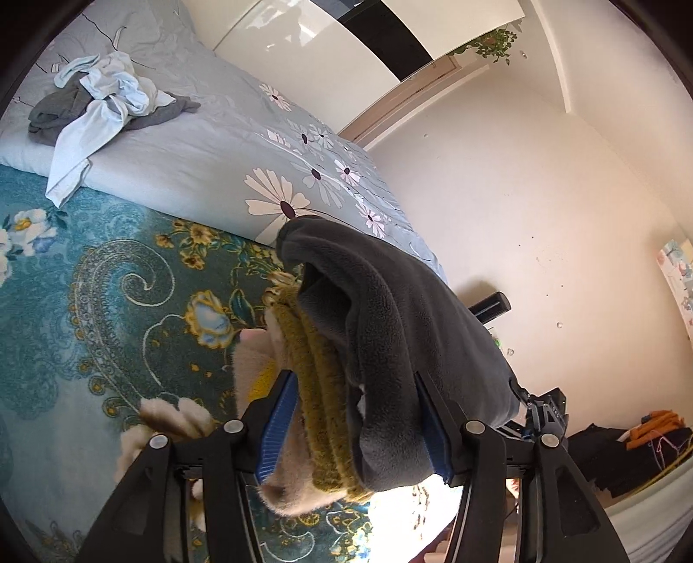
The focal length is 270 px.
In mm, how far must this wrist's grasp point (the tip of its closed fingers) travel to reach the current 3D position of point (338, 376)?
76

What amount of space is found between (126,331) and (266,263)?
0.272m

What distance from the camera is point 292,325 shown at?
0.803 feet

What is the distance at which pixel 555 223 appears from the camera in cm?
150.3

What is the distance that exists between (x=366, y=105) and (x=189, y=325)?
1.751 m

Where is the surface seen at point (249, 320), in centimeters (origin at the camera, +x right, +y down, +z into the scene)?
(-14.7, 2.3, 36.7)

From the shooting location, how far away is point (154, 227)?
0.302 m

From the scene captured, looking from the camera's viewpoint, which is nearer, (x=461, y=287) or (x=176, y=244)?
(x=176, y=244)

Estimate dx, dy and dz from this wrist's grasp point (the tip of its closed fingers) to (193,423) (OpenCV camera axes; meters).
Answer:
(-0.173, 0.096, 0.104)

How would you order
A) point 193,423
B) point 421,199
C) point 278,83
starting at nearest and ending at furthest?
point 193,423, point 278,83, point 421,199

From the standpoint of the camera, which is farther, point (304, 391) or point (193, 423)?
point (193, 423)

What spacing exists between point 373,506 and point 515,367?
1719 mm

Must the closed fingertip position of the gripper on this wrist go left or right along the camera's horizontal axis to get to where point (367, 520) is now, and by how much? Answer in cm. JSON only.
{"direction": "right", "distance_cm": 2.5}

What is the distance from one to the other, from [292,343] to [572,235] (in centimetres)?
212.1

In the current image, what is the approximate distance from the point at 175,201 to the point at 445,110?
3.221m

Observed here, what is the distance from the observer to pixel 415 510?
15.14 inches

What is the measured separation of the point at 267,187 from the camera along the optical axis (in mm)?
475

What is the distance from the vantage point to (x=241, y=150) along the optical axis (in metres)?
0.471

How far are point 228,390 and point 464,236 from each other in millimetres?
2167

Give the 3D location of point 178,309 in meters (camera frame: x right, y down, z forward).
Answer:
(-0.219, 0.006, 0.288)

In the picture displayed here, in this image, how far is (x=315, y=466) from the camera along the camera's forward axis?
186mm

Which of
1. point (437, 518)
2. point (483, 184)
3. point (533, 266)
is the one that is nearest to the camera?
point (437, 518)

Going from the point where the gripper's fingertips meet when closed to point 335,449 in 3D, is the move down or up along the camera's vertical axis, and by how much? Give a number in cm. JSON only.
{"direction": "down", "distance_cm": 7.4}

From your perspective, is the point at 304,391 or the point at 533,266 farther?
the point at 533,266

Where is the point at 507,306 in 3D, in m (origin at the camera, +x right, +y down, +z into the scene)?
(1.034, 0.014, 1.546)

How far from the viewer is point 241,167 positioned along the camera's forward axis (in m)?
0.445

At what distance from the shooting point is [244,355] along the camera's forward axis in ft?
0.783
